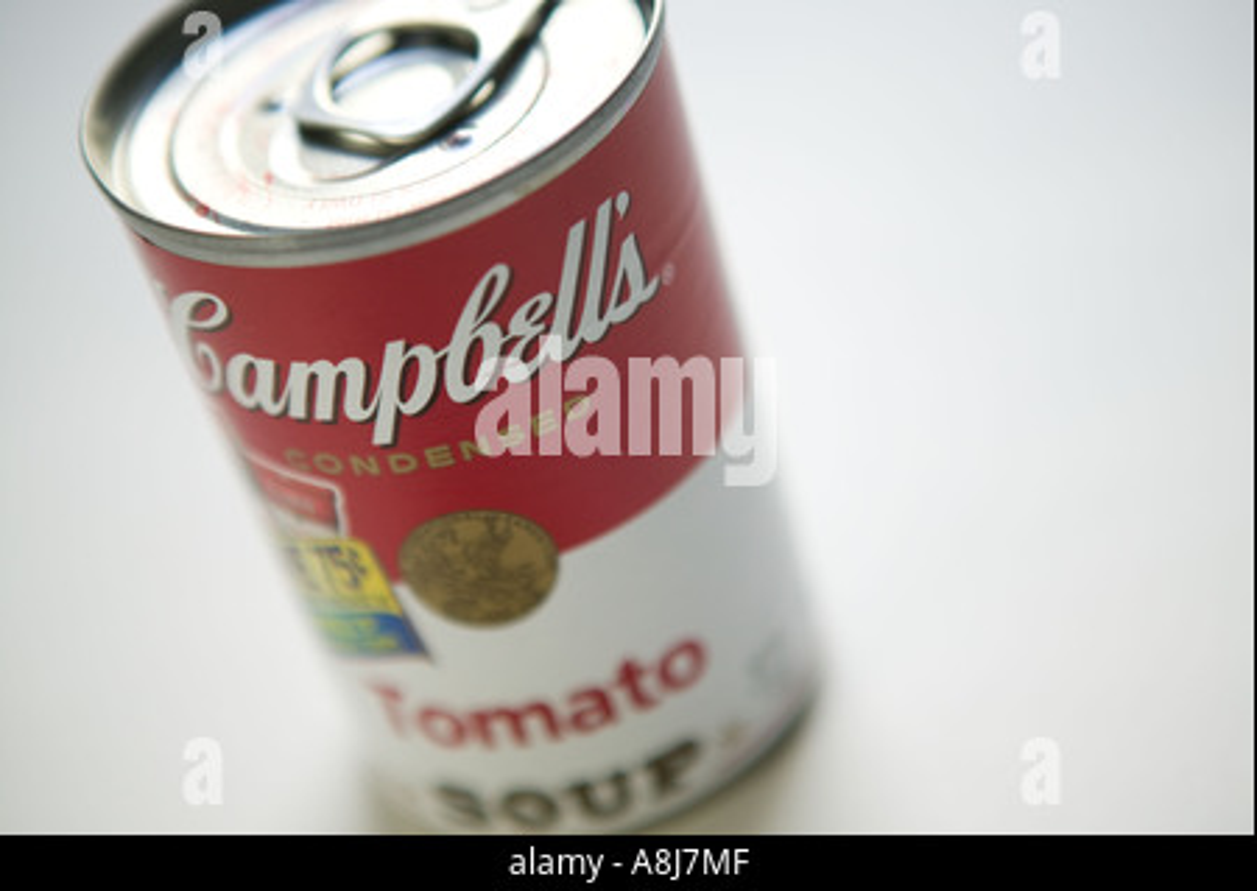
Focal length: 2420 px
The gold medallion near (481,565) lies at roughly 302 mm from the camera.
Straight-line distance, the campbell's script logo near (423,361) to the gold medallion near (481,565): 31 mm.
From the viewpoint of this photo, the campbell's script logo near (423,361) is 284 mm away.
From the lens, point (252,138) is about 297 mm away.
